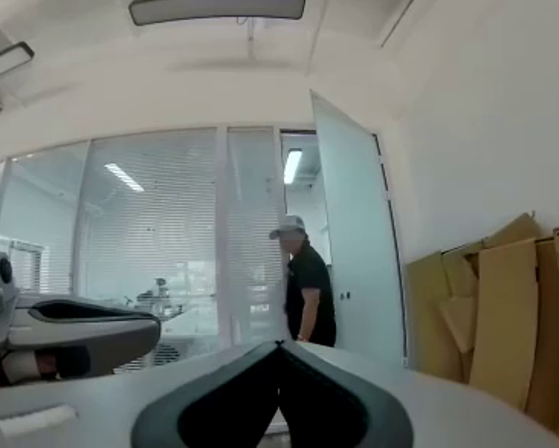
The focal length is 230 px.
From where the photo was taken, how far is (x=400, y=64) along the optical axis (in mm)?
1793

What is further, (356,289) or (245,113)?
(245,113)

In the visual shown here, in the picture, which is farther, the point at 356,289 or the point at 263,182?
the point at 263,182

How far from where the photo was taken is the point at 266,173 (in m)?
1.602

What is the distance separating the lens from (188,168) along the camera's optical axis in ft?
5.054

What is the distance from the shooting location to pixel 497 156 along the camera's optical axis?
3.052 ft

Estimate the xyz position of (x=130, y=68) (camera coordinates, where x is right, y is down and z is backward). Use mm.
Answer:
(-1381, -1436, -1689)

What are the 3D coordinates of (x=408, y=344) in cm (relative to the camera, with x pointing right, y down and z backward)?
(92.5, 87.1, -140.7)

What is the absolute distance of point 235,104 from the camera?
1691 mm

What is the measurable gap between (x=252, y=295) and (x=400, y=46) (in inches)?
102.88

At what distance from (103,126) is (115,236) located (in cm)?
94.1

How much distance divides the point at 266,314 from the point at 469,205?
141.2 cm

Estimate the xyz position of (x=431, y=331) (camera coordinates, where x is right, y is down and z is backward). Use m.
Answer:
(0.903, 0.639, -1.143)

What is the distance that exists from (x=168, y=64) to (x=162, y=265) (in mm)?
1732

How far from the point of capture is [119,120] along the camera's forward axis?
1566 millimetres

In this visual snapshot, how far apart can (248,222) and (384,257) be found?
0.948 metres

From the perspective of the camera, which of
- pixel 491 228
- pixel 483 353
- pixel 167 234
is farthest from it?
pixel 167 234

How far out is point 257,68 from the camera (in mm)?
1794

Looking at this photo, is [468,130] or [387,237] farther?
[387,237]

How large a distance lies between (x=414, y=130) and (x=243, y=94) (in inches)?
56.02

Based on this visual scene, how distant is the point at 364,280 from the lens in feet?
4.056

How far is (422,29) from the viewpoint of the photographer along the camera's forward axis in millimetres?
1440

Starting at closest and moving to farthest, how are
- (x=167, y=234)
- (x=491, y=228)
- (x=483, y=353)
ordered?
(x=483, y=353), (x=491, y=228), (x=167, y=234)
